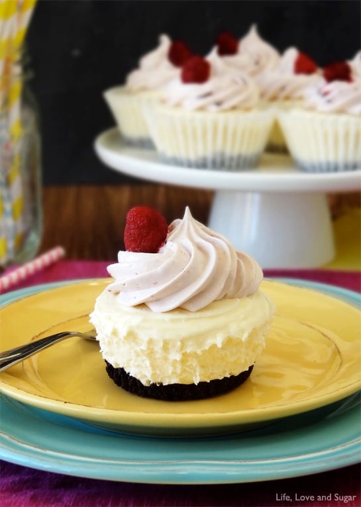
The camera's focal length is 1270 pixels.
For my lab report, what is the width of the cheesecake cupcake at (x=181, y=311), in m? approximately 0.072m
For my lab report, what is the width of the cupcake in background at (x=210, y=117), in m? approximately 0.073m
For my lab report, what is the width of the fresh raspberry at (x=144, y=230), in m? approximately 0.018m
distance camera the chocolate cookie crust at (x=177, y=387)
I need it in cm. approximately 47.4cm
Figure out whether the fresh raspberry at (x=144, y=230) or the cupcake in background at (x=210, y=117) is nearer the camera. the fresh raspberry
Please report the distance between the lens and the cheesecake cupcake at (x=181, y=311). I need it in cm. approximately 47.0cm
